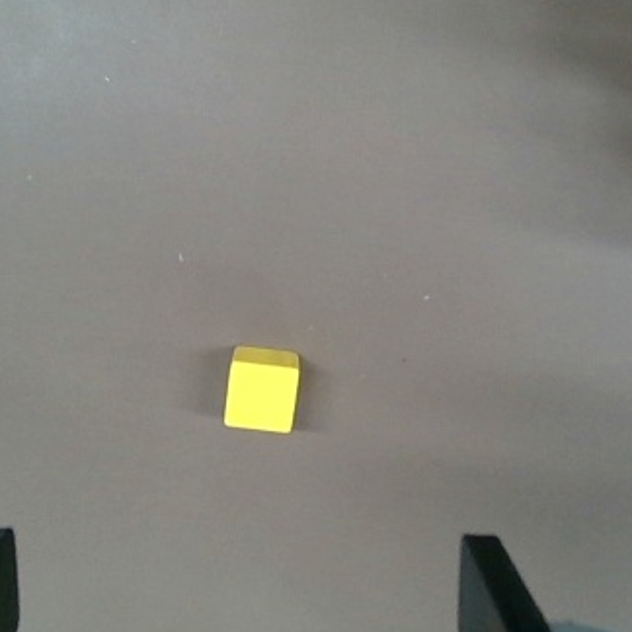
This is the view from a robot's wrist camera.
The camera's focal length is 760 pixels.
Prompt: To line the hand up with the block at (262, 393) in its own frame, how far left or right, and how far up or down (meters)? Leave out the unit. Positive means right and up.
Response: [-0.010, -0.067]

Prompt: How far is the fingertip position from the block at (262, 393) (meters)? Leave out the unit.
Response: 0.381

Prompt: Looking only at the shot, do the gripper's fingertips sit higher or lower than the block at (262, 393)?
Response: lower

